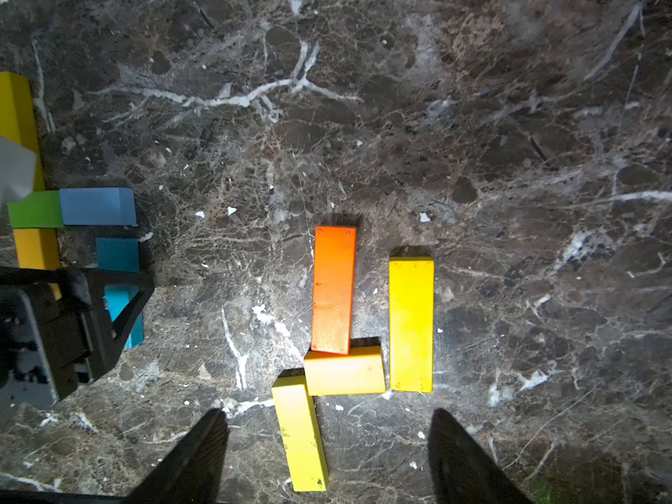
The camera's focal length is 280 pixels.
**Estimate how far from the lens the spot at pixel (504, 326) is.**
The camera is 20.7 cm from the spot at pixel (504, 326).

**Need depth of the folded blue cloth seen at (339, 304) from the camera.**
This image doesn't seem to have a folded blue cloth in it.

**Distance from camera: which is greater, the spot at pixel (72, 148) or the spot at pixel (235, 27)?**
The spot at pixel (72, 148) sits farther back.

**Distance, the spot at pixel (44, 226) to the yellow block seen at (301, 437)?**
Roughly 28.1 cm in a straight line.

